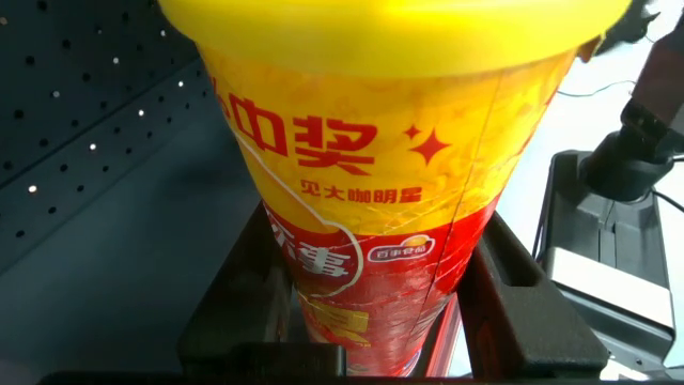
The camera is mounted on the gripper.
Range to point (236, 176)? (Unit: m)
Approx. 0.33 m
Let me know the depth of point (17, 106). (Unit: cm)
Approx. 23 cm
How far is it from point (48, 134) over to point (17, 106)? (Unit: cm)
Approx. 3 cm
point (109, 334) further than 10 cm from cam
Yep
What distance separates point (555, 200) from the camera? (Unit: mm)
Approx. 483 mm
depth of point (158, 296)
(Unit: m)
Approx. 0.26 m
